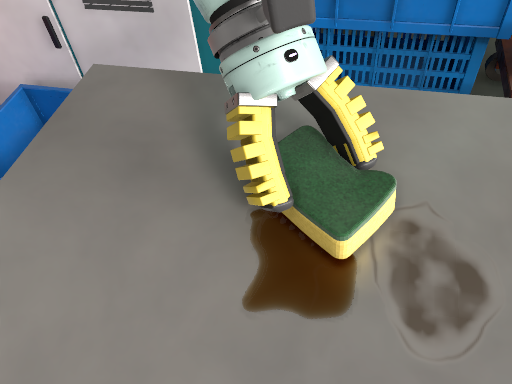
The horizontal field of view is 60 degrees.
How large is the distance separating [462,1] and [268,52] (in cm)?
122.9

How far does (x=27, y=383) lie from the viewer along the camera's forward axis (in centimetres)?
27.2

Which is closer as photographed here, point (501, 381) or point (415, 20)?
point (501, 381)

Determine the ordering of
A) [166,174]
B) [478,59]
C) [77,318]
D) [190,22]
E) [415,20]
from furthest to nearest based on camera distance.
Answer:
[478,59]
[415,20]
[190,22]
[166,174]
[77,318]

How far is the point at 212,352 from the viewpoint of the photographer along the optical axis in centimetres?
27.6

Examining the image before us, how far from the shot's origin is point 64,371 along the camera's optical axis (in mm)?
275

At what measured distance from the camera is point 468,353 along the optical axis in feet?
0.865

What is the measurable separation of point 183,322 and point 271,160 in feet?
0.396

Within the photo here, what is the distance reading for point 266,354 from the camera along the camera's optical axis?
0.273m

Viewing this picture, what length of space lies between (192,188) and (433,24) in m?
1.230

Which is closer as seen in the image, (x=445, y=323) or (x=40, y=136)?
(x=445, y=323)

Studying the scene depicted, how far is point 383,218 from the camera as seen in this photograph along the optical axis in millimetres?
319

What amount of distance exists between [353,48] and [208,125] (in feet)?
4.037

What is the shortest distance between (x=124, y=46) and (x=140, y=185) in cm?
102.4

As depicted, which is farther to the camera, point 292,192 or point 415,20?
point 415,20

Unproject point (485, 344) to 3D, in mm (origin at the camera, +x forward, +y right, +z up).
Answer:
(267, 137, -91)

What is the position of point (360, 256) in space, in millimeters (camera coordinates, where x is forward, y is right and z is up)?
(312, 73, -45)

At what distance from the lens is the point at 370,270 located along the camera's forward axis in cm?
30.5

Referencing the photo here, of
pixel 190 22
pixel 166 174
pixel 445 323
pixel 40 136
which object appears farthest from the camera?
pixel 190 22

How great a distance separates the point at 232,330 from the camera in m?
0.284

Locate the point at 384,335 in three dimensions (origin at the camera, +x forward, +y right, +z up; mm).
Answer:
(275, 79, -88)

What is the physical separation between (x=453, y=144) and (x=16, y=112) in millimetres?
1406

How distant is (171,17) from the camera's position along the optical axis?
1.162m
